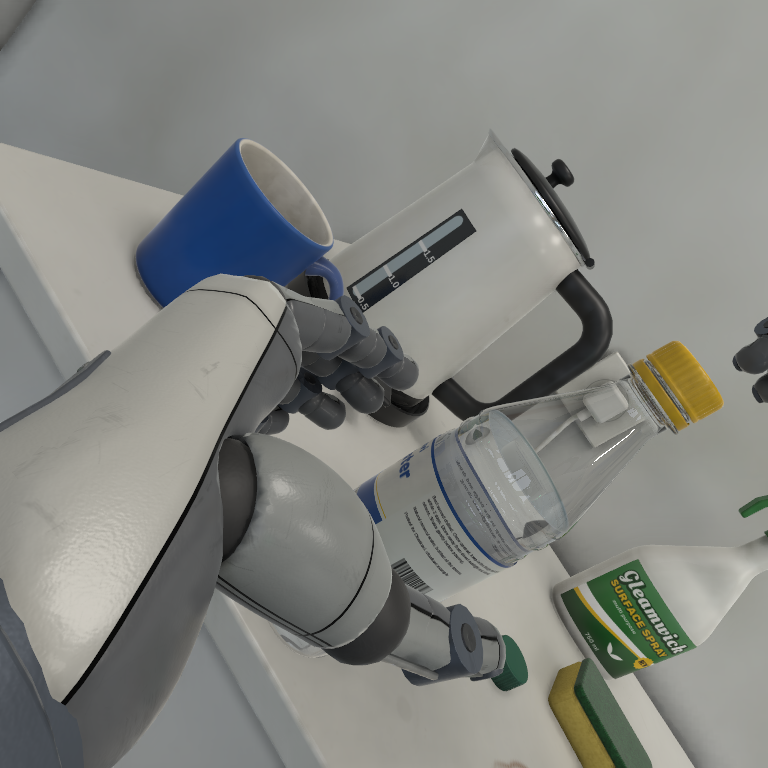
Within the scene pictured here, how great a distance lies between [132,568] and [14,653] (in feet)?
0.052

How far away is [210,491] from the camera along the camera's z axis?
3.45 inches

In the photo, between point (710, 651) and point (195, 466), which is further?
point (710, 651)

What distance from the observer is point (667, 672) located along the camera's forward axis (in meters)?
0.686

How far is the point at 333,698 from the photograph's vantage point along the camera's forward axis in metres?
0.276

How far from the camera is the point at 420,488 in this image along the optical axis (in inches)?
9.35

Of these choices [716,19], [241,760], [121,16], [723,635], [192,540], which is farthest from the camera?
[121,16]

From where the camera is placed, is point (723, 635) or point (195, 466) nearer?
point (195, 466)

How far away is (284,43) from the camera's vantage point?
0.770 m

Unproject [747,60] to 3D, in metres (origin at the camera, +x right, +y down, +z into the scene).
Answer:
(0.377, -0.335, 0.591)

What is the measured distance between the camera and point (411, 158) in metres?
0.726

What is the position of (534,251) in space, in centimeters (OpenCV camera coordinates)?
(11.4, -10.0, 43.2)

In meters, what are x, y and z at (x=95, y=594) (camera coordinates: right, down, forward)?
(-0.035, 0.025, 0.069)

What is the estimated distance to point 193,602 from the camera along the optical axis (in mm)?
82

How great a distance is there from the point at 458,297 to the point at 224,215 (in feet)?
0.658

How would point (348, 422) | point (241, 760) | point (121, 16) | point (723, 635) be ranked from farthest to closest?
point (121, 16)
point (723, 635)
point (348, 422)
point (241, 760)

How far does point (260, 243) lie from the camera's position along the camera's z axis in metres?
0.313

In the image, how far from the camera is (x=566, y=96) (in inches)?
25.79

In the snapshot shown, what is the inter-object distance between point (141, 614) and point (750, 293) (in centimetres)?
69.9

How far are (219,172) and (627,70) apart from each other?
533mm

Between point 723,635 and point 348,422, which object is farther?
point 723,635

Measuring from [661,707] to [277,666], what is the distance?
0.637 metres

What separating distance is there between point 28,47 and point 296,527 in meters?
1.153
